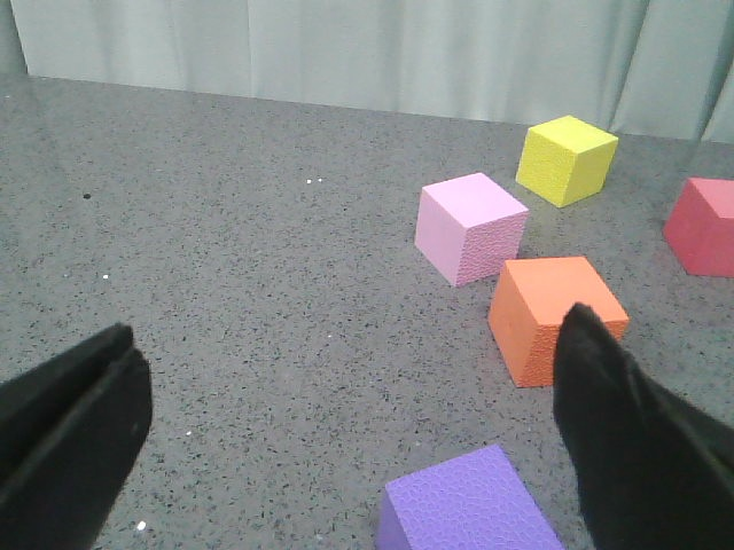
Q1. Is the point at (80, 489) in excess of 4 cm from the lens? True or false?
A1. True.

Q2. The point at (403, 40) is how far from the camera? Answer in cm. No need to be exact. Digits only.
A2. 66

Q3. How far is the point at (530, 518) from where the picture was taken? Answer in cm. No need to be exact. Digits only.
A3. 24

Q4. How far would I have to move to get from the point at (80, 489) to the point at (403, 40) in a straight line? Answer in cm. No need to be exact. Digits only.
A4. 65

Q5. What's the camera's distance to the point at (226, 301)? Answer in cm. No need to be exact. Digits only.
A5. 42

